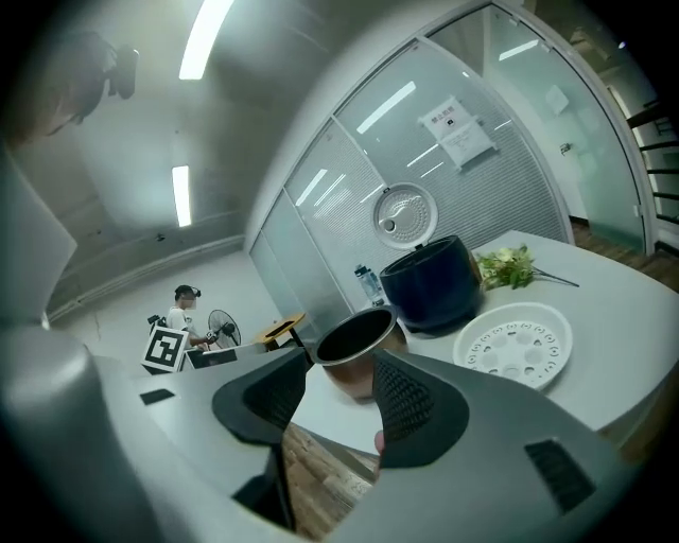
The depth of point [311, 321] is 2779 mm.
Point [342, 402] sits 311 mm from the camera.
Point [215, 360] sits 185 mm from the camera.
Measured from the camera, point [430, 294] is 357 mm away.
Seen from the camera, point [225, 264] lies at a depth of 3179 mm.
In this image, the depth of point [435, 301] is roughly 354 mm.
